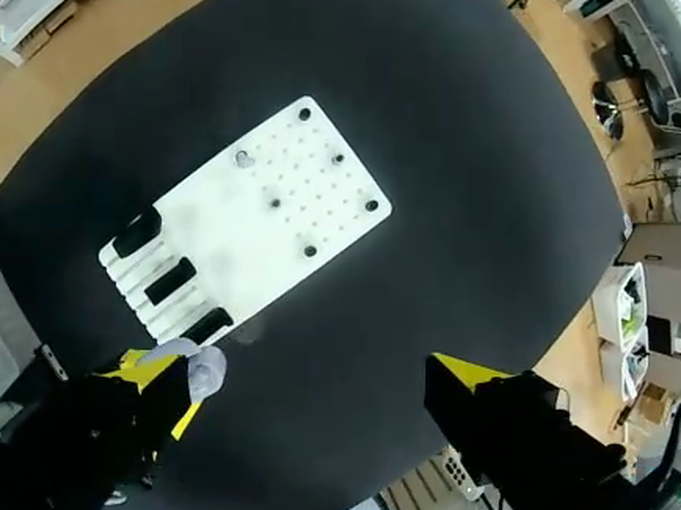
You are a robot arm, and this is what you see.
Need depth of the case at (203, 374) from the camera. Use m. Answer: 0.168 meters.
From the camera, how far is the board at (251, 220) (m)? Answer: 0.330 meters.
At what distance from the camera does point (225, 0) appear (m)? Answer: 0.305 meters.
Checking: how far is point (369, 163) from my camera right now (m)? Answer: 0.353 meters.
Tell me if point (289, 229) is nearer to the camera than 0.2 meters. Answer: No.
